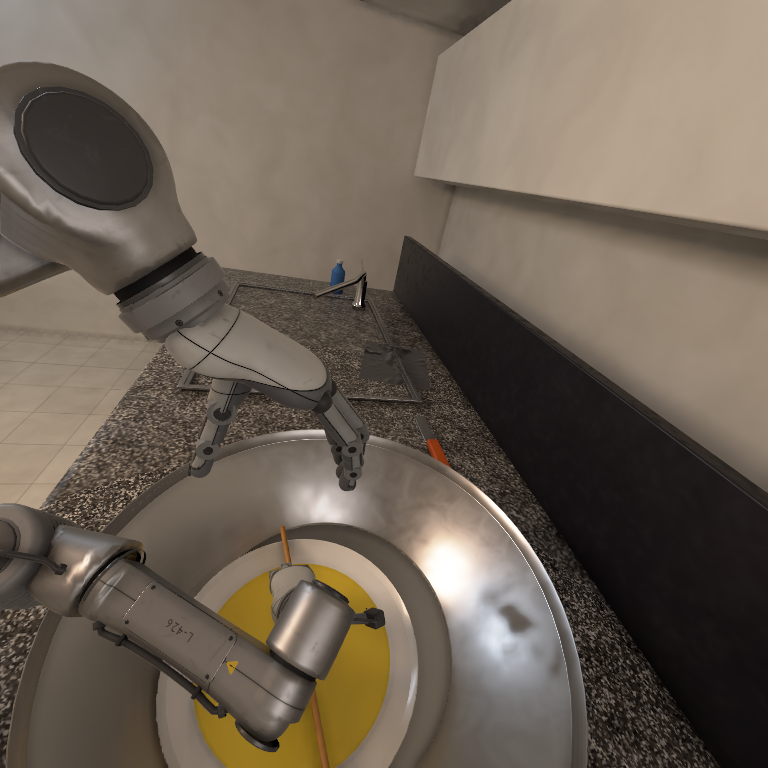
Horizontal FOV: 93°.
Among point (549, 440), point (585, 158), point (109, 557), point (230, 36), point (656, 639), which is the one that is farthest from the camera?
point (230, 36)

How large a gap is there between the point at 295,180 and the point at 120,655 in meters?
3.04

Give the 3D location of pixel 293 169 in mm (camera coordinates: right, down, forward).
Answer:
(-690, -1635, 2783)

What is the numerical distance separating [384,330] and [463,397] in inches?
26.04

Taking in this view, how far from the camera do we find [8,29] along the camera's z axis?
7.078 feet

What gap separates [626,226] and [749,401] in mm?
796

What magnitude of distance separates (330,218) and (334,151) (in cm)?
47.0

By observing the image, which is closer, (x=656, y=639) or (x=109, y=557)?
(x=109, y=557)

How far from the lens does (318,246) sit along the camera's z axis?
3101 millimetres

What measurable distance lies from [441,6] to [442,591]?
3096 mm

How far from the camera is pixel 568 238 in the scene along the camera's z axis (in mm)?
1749

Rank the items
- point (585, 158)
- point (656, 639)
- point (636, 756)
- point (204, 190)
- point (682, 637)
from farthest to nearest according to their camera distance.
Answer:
point (204, 190) > point (585, 158) > point (656, 639) > point (682, 637) > point (636, 756)

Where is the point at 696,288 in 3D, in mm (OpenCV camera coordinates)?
(1009, -308, 1178)

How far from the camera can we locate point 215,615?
40.4cm

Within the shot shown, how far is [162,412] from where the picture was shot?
1110mm

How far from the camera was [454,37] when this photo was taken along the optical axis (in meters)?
2.56

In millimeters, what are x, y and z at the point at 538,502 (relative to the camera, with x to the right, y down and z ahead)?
(460, 353, 1087)

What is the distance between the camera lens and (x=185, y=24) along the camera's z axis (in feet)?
7.49

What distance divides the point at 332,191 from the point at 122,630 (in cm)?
310.4

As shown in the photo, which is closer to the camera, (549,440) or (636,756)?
(636,756)

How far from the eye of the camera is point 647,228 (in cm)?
135.8

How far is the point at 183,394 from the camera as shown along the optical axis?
120.6 centimetres

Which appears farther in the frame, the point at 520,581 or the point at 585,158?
the point at 585,158
